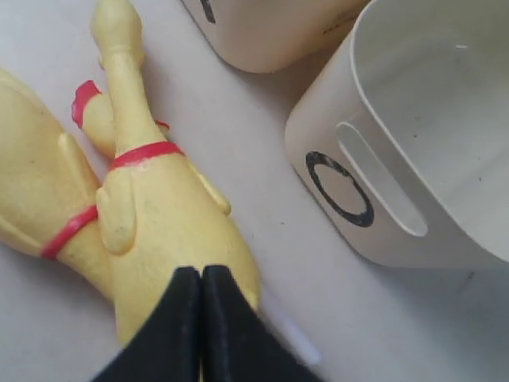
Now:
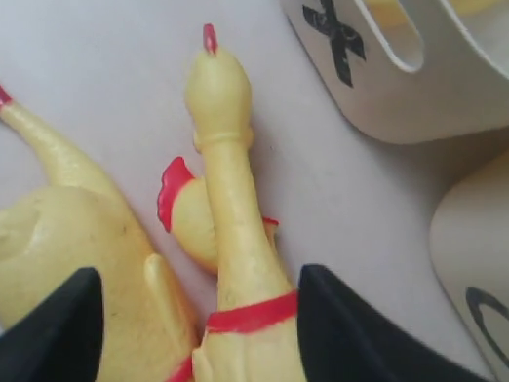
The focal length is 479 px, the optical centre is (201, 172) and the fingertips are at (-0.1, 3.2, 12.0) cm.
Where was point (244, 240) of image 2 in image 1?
[132, 109]
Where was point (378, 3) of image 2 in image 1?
out of view
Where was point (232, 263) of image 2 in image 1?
[124, 127]
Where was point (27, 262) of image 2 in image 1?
out of view
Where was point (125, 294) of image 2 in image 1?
[41, 150]
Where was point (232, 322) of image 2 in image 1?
[122, 161]
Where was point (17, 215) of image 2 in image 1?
out of view
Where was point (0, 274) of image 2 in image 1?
out of view
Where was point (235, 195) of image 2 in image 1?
[127, 85]
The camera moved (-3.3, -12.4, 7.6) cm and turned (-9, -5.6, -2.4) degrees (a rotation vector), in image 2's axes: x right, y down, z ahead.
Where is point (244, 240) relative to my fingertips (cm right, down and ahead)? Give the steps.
In image 1: (132, 109)
Lens distortion: small
Without the rotation = (132, 109) rotated by (9, 5.6, 2.4) degrees = (182, 29)
Parallax in y = 29 - 240 = -211 px
Pixels from centre = 29 - 172 = -143 px
Depth = (focal length × move down - pixels from centre × move ahead) / parallax = (479 × (-12.4) - (-143) × 7.6) / (-211) = (-5939.6 - (-1086.8)) / (-211) = -4852.8 / (-211) = 23.0 cm
Right of the camera = (x - centre x) × depth / focal length = (244 - 201) × 23.0 / 479 = 2.1 cm
Down from the camera = (y - centre y) × depth / focal length = (240 - 172) × 23.0 / 479 = 3.3 cm
From the fingertips = (right, down, depth) - fingertips = (2.1, 3.3, 23.0) - (-0.1, 3.2, 12.0) = (2.2, 0.1, 11.0) cm
Between the fingers? no
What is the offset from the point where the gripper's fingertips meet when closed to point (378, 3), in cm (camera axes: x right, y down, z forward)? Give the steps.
In image 1: out of view, so can't triangulate
Estimated depth ≈ 22.5 cm
Right of the camera = (x - centre x) × depth / focal length = (378 - 201) × 22.5 / 479 = 8.3 cm
Down from the camera = (y - centre y) × depth / focal length = (3 - 172) × 22.5 / 479 = -7.9 cm
From the fingertips = (right, down, depth) - fingertips = (8.3, -7.9, 22.5) - (-0.1, 3.2, 12.0) = (8.4, -11.1, 10.5) cm
Between the fingers? no
